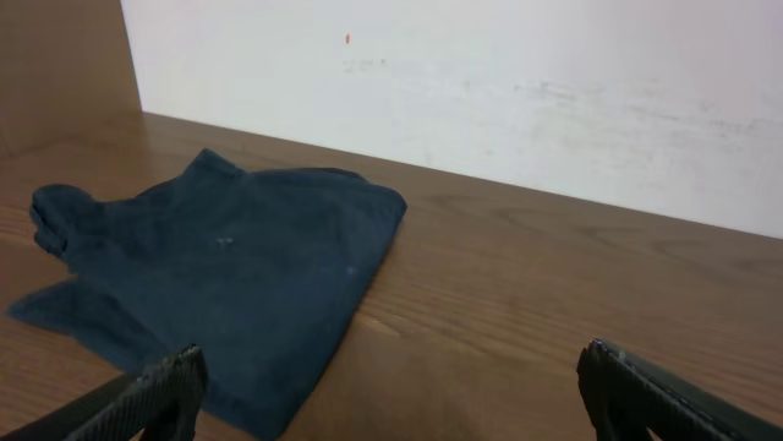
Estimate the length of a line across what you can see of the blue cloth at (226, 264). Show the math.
Physical span ≈ 23.9 cm
Edges: (68, 186), (347, 324)
Span in pixels = √((347 - 68)² + (324 - 186)²) = 311 px
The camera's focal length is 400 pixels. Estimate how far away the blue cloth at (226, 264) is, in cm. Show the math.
Depth = focal length · physical span / span in pixels = 400 · 23.9 / 311 = 30.7 cm
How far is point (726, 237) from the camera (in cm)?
55.3
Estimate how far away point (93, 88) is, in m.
0.598
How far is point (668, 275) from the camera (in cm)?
45.1
